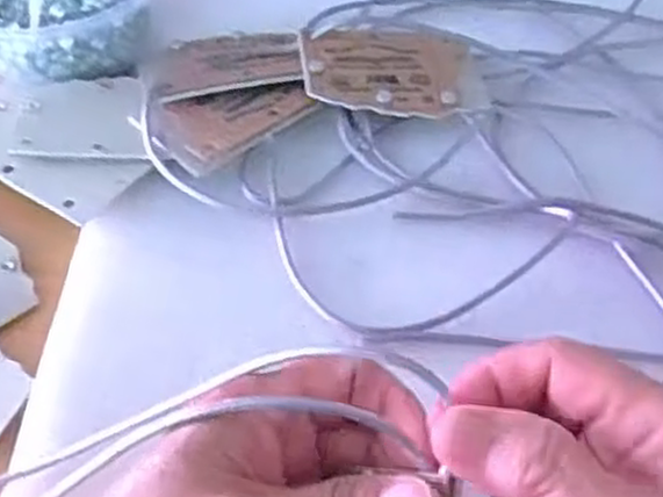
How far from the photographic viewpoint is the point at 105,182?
37.9cm

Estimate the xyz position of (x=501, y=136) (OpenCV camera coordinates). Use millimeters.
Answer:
(78, -51, 401)

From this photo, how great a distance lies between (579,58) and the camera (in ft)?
1.407

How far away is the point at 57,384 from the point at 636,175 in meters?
0.259

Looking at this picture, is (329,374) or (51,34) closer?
(329,374)

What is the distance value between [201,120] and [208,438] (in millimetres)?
191

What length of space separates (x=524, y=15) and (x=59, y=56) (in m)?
0.227

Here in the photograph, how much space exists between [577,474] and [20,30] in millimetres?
319

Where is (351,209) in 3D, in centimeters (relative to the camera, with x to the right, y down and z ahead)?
(0.9, -1.7, 37.8)

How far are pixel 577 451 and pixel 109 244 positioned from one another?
21.7cm

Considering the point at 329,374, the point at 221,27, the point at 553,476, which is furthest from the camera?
the point at 221,27

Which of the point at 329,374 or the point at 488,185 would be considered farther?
the point at 488,185

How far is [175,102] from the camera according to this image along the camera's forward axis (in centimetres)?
40.1

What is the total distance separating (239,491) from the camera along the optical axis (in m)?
0.234

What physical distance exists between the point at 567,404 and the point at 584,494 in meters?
0.034

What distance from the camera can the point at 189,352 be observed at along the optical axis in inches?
13.17

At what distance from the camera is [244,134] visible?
0.394 metres

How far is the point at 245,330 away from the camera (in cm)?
34.2

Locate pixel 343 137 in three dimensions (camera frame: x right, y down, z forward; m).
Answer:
(0.005, -0.050, 0.397)

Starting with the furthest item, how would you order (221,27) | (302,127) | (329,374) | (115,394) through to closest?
1. (221,27)
2. (302,127)
3. (115,394)
4. (329,374)

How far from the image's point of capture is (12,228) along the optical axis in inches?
14.96

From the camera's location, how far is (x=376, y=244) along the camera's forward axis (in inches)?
14.57
